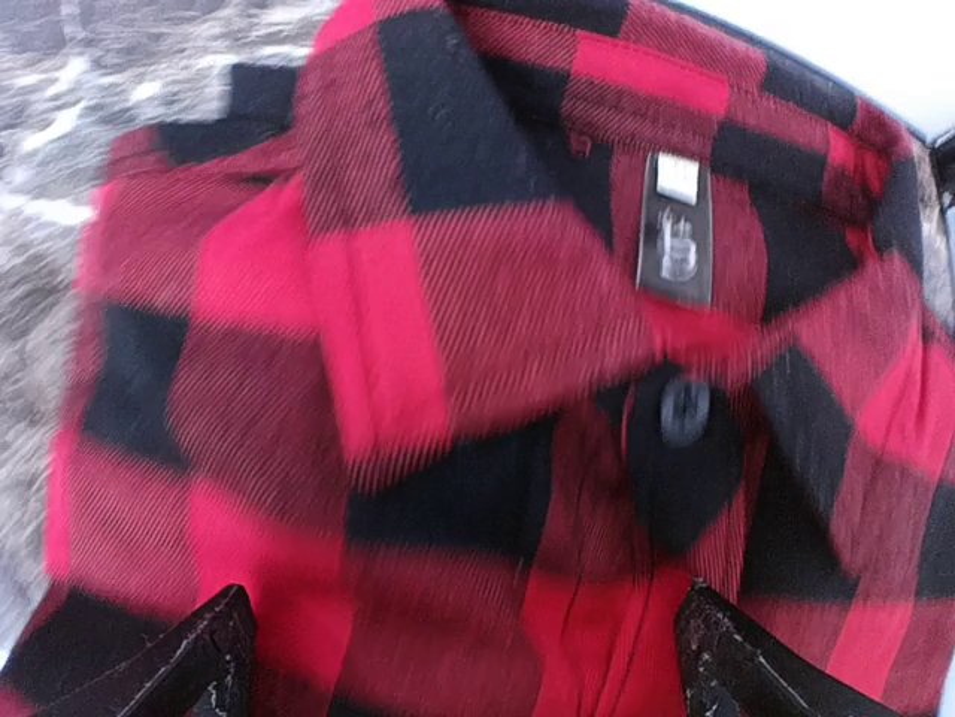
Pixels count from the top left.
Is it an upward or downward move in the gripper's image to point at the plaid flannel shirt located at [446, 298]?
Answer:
up
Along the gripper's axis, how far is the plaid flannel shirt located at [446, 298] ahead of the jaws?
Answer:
17 millimeters
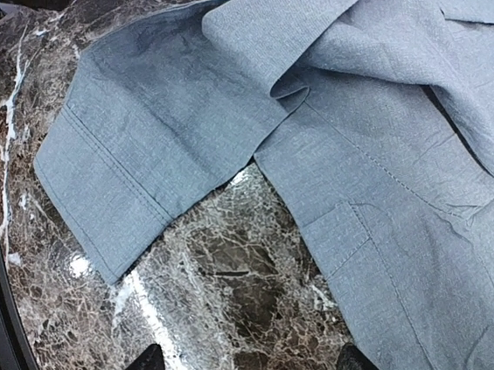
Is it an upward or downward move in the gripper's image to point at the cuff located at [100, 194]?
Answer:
up
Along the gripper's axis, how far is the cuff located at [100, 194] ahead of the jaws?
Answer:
88 millimeters
